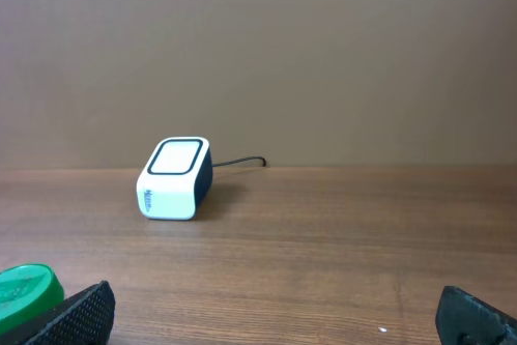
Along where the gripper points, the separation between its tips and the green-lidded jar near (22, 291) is 121 millimetres.
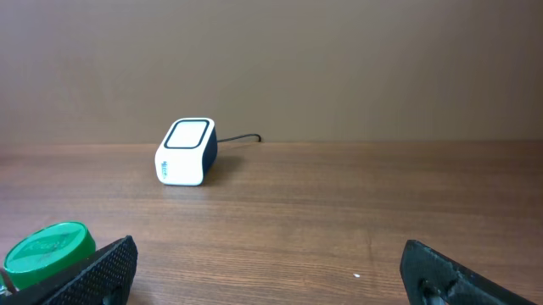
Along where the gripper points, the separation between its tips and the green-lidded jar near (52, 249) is 115 millimetres.
